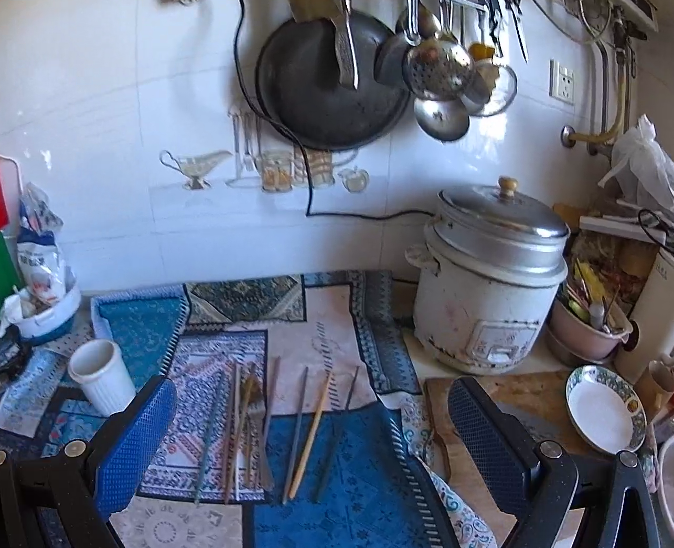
nearer item, the spot at pixel 435,114 vs the spot at pixel 128,262: the spot at pixel 435,114
the spot at pixel 137,541 distance from lens: 0.222 m
estimated depth of the utensils at 242,415: 0.416 m
closer to camera (the spot at pixel 192,481 vs the spot at pixel 414,54): the spot at pixel 192,481
